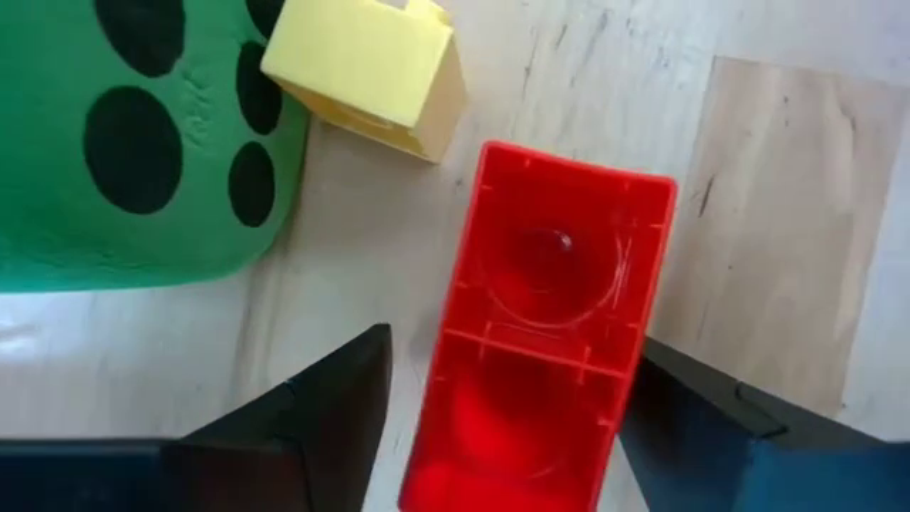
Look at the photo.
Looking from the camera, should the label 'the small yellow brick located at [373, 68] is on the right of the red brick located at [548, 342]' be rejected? yes
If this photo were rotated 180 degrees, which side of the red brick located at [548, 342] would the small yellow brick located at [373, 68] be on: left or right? right
